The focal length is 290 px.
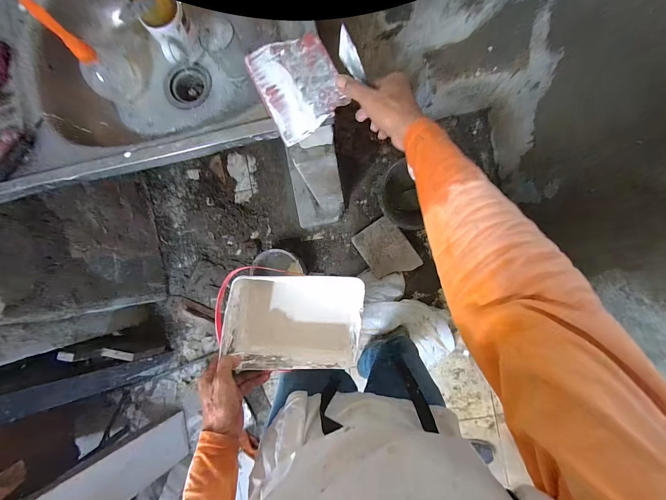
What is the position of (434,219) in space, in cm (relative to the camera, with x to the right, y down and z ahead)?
(11.9, -3.6, 33.8)

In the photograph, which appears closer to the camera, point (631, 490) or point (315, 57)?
point (631, 490)

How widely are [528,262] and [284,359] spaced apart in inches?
16.79

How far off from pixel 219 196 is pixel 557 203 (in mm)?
1356

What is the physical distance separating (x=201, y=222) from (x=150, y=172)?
0.337 m

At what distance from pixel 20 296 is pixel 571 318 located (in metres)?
1.206

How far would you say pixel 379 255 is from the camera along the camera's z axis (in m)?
1.264

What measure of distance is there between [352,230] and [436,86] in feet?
2.133

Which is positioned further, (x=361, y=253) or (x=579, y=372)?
(x=361, y=253)

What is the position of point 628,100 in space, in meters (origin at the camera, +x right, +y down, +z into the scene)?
(0.688, -0.347, 0.667)

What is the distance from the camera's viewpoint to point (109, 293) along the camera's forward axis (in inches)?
42.04

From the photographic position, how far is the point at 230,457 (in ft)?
1.384

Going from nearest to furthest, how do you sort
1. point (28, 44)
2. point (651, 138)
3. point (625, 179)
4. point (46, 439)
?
point (28, 44) < point (651, 138) < point (625, 179) < point (46, 439)

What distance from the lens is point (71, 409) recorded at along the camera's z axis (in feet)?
3.630

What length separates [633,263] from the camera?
69.8 cm

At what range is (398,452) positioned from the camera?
1.099ft

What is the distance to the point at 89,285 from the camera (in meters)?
1.001

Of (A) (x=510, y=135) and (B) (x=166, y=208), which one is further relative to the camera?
(B) (x=166, y=208)

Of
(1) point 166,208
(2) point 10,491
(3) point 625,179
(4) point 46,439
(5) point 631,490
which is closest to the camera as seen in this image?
(5) point 631,490

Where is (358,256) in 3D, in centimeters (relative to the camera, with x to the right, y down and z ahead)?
(11.5, 2.8, 129.8)

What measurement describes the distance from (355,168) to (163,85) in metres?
0.827

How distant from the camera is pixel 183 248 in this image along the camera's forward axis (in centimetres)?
139.9

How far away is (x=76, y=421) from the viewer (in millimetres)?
1138
